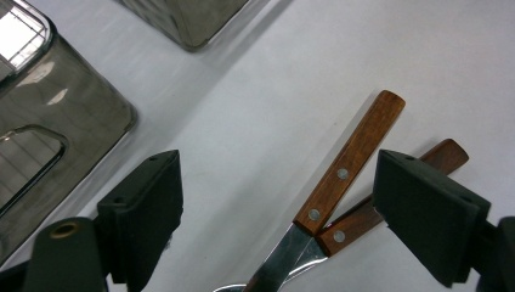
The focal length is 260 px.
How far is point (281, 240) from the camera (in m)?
0.14
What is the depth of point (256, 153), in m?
0.16
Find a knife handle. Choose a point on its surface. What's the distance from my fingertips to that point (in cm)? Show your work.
Where the fingertips would meet: pixel (279, 163), depth ≈ 11.4 cm
Knife handle: pixel (385, 110), depth ≈ 15.5 cm
Forward = object depth − fingertip depth = 15.5 − 11.4 = 4.1 cm
Right of the fingertips ≈ 6.6 cm
Down from the fingertips ≈ -2.9 cm
Straight-line distance = √(forward² + right² + down²) = √(4.1² + 6.6² + (-2.9)²) = 8.3 cm
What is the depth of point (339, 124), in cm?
16.3
